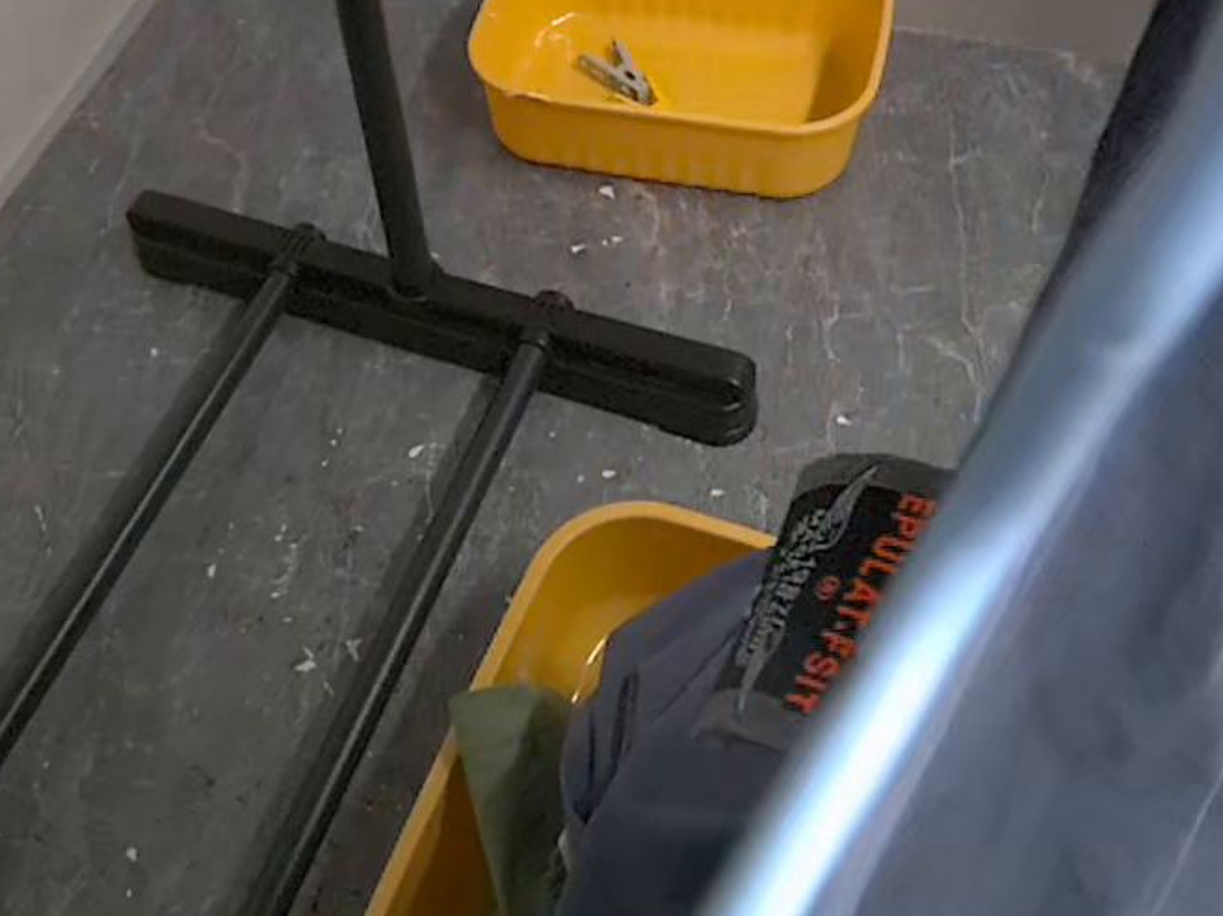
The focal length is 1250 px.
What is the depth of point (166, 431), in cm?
69.2
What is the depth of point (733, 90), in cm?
81.6
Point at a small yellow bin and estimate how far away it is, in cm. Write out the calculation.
Pixel: (749, 26)
Opposite edges: (474, 28), (879, 80)
Apparent span = sqrt((879 - 474)^2 + (80 - 28)^2) = 408 px
Physical span ≈ 25.7 cm
Depth = focal length * physical span / apparent span = 1250 * 25.7 / 408 = 78.7 cm
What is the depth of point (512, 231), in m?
0.766
